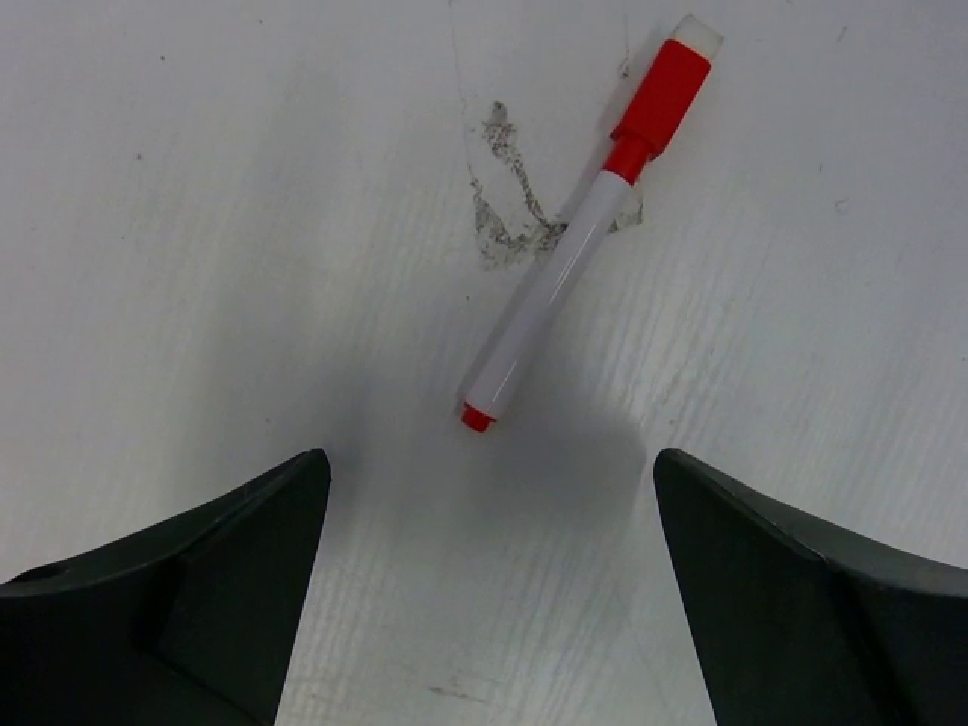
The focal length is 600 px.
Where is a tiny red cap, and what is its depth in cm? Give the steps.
Position in the image: (676, 74)
Opposite edges: (619, 174), (690, 51)
Size in the image = sqrt((690 - 619)^2 + (174 - 51)^2) = 142 px
Physical size: about 3.3 cm
Distance = focal length * physical size / size in the image = 600 * 3.3 / 142 = 13.9 cm
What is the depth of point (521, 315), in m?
0.15
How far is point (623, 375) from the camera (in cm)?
16.0
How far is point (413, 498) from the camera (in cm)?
15.8
